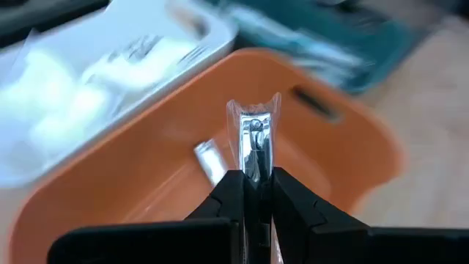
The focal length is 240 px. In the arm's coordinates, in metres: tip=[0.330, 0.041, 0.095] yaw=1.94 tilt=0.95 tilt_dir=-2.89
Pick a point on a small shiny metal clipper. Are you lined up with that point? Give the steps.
Small shiny metal clipper: pixel (253, 143)
Spot straight below the gripper: (258, 175)
Gap right in the image ≈ -0.006 m
Gap up in the image ≈ 0.007 m
Image right, in the arm's axes = (cos(yaw), sin(yaw)) = (cos(1.94), sin(1.94)) = (-0.361, 0.933)
Image up, in the arm's axes = (-sin(yaw), cos(yaw)) = (-0.933, -0.361)
Move = gap right * image right + gap up * image up = -0.006 * (-0.361, 0.933) + 0.007 * (-0.933, -0.361) = (-0.004, -0.008) m
New position = tip + move = (0.330, 0.041) + (-0.004, -0.008) = (0.326, 0.033) m
Distance to move = sqrt((-0.004)^2 + (-0.008)^2) = 0.009 m
Lined up (within 0.02 m)? 0.009 < 0.02, so yes
